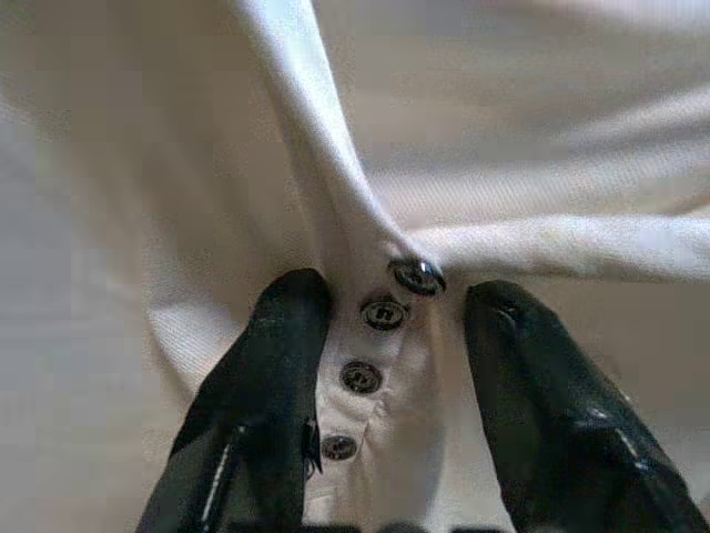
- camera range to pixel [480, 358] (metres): 0.08
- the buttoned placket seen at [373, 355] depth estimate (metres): 0.10
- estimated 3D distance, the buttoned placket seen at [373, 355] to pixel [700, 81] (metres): 0.08
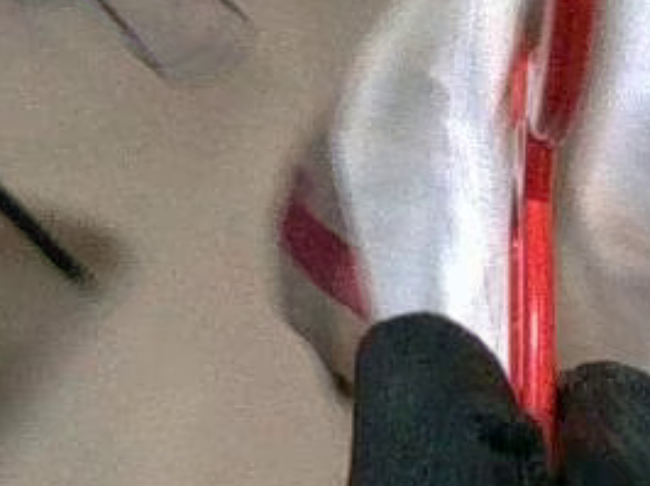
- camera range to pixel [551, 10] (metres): 0.10
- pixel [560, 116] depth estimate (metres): 0.10
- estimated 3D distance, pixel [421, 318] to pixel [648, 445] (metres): 0.03
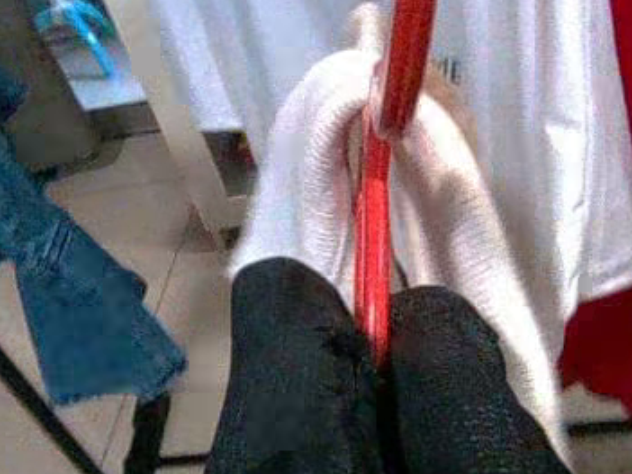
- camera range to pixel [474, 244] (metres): 0.12
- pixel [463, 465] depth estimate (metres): 0.06
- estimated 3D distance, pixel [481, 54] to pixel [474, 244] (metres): 0.32
